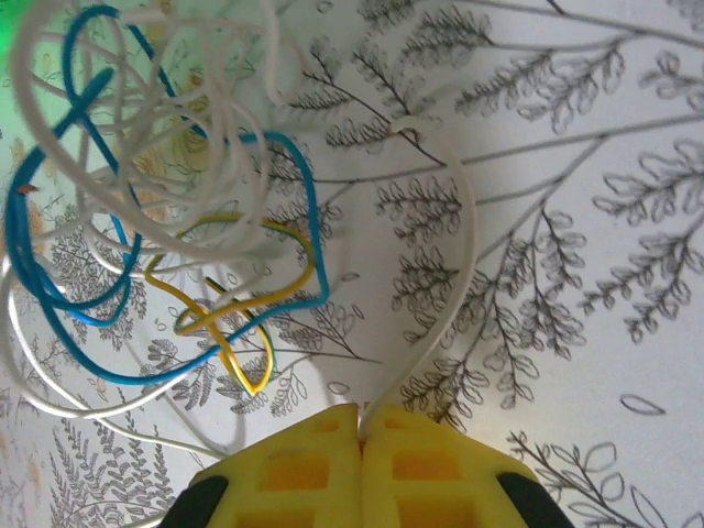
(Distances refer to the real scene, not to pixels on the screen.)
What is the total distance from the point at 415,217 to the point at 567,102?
3.3 centimetres

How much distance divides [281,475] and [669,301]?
0.07 metres

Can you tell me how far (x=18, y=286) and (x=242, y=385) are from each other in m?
0.19

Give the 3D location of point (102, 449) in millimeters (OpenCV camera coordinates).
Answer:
(-111, 82, 187)

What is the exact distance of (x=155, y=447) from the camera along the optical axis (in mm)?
159

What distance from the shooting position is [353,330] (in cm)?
9.8

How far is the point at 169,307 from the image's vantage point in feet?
0.47

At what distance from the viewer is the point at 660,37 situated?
6.0 cm

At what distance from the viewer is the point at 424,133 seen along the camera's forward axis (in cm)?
8.3

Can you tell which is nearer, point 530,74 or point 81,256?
point 530,74

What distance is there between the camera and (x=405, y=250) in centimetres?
8.8

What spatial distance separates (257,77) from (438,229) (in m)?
0.06

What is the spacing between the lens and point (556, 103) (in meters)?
0.07

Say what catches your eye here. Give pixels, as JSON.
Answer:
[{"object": "white cable", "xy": [472, 248]}]

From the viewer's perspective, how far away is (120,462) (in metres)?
0.18

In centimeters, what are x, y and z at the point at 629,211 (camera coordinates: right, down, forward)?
(4.1, -0.8, 6.4)

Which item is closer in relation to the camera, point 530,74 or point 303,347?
point 530,74
